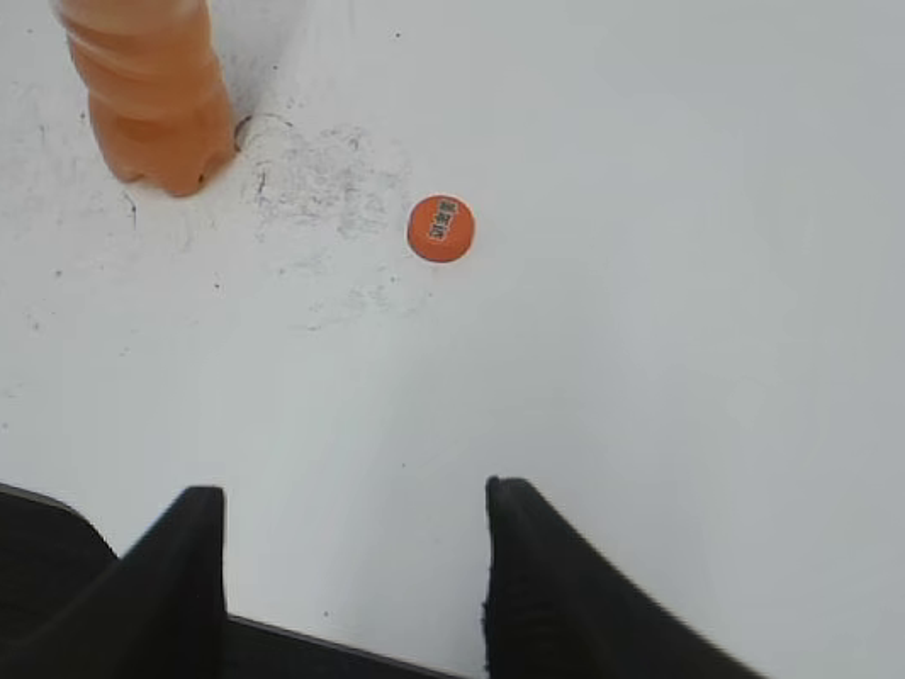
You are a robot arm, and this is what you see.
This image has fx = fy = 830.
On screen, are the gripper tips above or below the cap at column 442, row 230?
below

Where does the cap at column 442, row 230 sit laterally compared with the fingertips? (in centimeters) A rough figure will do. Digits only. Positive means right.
+4

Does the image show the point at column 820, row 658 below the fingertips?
yes

